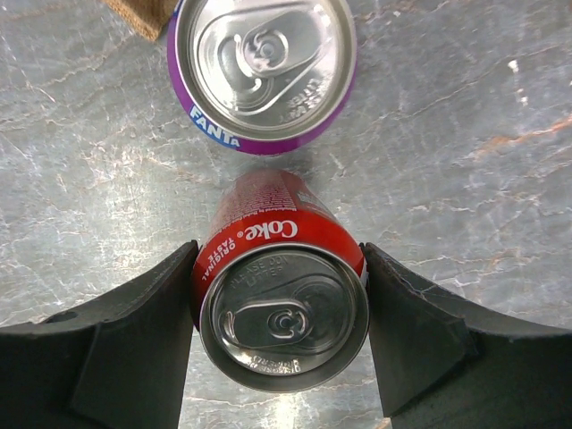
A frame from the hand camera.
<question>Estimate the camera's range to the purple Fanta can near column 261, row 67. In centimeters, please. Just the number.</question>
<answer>10.5</answer>
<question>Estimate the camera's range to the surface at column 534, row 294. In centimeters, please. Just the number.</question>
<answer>27.0</answer>
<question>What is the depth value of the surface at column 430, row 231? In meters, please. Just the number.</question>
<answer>0.248</answer>
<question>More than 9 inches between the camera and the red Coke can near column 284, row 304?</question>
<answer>nope</answer>
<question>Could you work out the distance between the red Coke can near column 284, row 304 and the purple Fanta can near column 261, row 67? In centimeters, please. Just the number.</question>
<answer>7.2</answer>
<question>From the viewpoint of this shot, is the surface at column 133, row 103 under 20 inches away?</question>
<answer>yep</answer>
